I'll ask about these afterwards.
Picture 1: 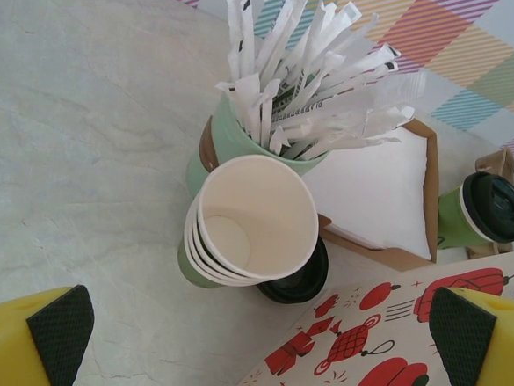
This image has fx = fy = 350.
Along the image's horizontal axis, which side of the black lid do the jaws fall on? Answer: Left
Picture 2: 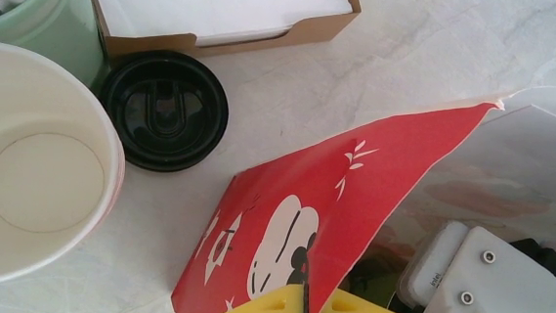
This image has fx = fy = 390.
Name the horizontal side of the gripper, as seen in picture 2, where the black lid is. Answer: Left
